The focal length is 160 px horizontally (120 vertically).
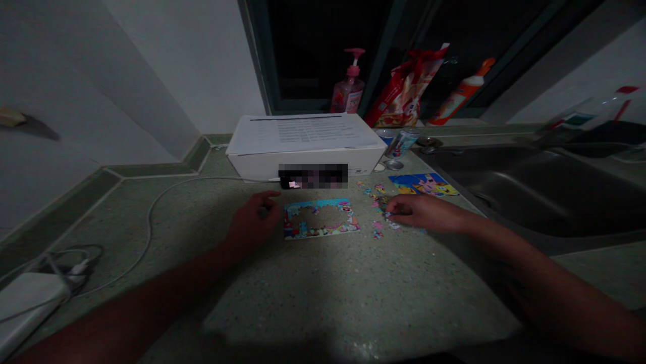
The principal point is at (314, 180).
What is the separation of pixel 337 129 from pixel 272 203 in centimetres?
28.3

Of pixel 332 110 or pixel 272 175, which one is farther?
pixel 332 110

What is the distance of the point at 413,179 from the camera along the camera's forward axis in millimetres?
439

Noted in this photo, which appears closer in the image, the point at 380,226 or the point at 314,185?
the point at 380,226

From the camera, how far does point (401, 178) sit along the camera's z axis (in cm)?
44.1

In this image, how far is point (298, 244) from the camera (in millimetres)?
298

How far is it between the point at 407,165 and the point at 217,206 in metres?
0.545

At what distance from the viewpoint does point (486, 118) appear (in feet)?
2.139

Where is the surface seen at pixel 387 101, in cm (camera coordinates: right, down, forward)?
(22.9, -33.1, 49.2)

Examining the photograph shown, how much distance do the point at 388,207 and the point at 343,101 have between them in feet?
1.378

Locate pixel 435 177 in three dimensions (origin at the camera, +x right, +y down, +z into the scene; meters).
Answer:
(0.348, -0.014, 0.447)

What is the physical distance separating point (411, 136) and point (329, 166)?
26.5cm

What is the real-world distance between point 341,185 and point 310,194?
84 millimetres

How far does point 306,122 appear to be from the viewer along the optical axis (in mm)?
419

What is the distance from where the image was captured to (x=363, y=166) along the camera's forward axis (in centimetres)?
41.7

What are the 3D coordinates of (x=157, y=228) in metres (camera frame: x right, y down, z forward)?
(-0.320, 0.126, 0.317)

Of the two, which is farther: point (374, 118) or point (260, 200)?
point (374, 118)

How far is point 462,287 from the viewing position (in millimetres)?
252

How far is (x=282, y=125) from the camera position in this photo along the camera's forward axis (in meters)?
0.407

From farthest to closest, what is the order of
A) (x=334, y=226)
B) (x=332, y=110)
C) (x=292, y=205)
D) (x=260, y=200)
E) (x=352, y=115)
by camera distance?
(x=332, y=110)
(x=352, y=115)
(x=292, y=205)
(x=334, y=226)
(x=260, y=200)

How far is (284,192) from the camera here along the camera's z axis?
0.389m

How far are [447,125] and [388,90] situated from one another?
347 millimetres

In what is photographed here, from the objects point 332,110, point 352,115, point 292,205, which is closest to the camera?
point 292,205
